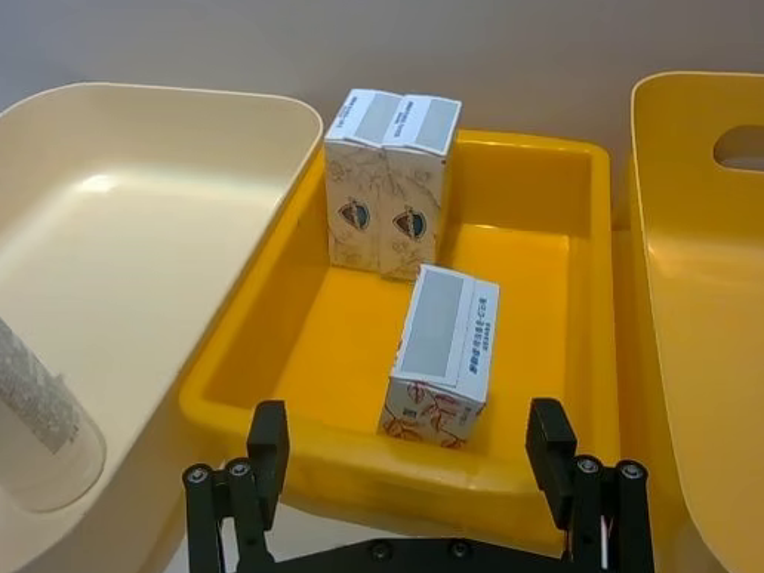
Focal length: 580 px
A string stretched from the white carton at (437, 390) to the deep yellow bin at (305, 335) would measure 17 centimeters.
Tip to tip, the white carton at (437, 390) measures about 7 centimeters.
The estimated width of the white carton at (437, 390) is 3 centimeters.
Seen from the camera, the deep yellow bin at (305, 335) lies at a depth of 36 centimeters.
